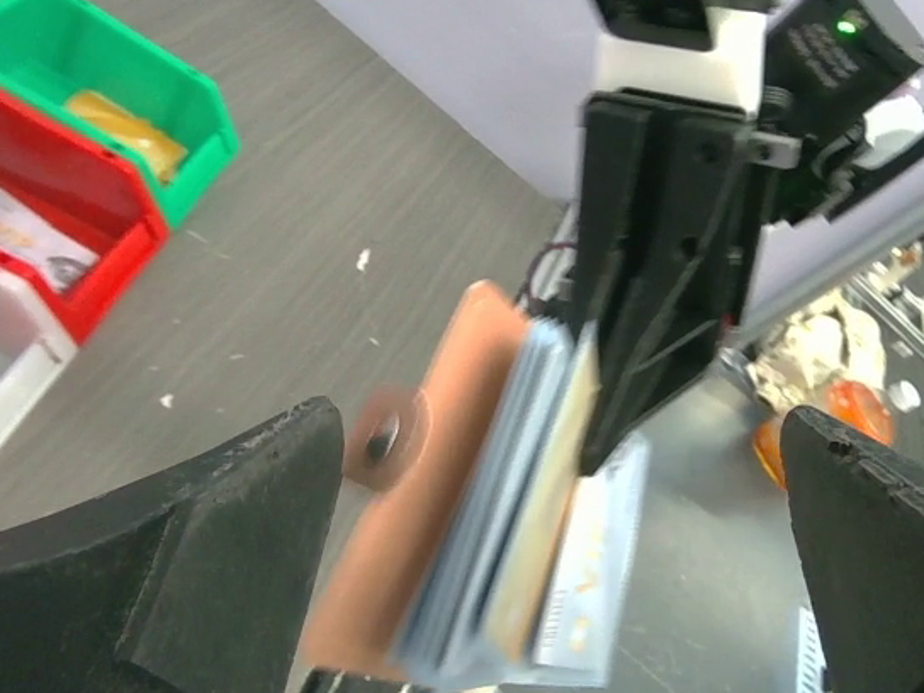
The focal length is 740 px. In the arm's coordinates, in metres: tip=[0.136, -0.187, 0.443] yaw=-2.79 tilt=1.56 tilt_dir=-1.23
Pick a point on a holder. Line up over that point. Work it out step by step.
Holder: at (437, 501)
Where the gripper would land: (417, 512)
Error right in the picture ~ 0.006 m
Error up in the picture ~ 0.005 m
Picture right, in the arm's axes = (cos(yaw), sin(yaw)) = (cos(-2.79), sin(-2.79)) = (-0.939, -0.344)
Picture up, in the arm's axes = (-sin(yaw), cos(yaw)) = (0.344, -0.939)
Move = error right * picture right + error up * picture up = 0.006 * (-0.939, -0.344) + 0.005 * (0.344, -0.939) = (-0.004, -0.007) m
Target = tip + move = (0.136, -0.187) + (-0.004, -0.007) = (0.132, -0.194) m
Length of the move = sqrt((-0.004)**2 + (-0.007)**2) = 0.008 m
Lined up before the move (within 0.02 m)? 0.008 < 0.02, so yes
